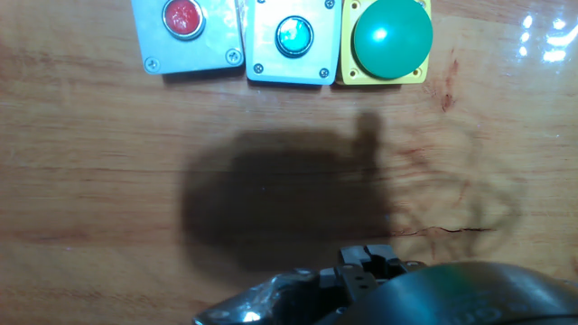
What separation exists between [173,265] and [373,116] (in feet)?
0.854

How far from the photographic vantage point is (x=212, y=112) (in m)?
0.399

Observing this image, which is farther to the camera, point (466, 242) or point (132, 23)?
point (466, 242)

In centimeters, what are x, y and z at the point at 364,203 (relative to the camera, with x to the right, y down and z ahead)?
(7.4, 4.1, 43.5)

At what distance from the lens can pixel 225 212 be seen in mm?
424

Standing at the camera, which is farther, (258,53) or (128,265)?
(128,265)

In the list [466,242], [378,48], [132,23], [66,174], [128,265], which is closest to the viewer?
[378,48]

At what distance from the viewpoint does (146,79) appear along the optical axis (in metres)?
0.387

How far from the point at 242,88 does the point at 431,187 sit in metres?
0.223

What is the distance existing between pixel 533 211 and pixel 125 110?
44.3 cm

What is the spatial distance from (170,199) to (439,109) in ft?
0.947

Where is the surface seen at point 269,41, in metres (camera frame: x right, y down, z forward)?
(-0.020, -0.095, 0.316)

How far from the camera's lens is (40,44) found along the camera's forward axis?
371 mm

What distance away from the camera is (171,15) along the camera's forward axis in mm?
286

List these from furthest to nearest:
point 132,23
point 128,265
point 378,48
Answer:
1. point 128,265
2. point 132,23
3. point 378,48

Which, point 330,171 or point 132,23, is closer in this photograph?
point 132,23

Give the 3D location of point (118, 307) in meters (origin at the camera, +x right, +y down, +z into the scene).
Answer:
(-0.188, 0.152, 0.439)

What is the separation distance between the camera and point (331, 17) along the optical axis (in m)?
0.317

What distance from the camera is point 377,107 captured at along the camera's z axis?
41.2 cm

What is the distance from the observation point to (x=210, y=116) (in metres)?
0.400

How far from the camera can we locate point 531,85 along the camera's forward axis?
1.381 feet

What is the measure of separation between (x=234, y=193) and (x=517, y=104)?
0.306 meters

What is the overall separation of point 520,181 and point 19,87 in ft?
1.678
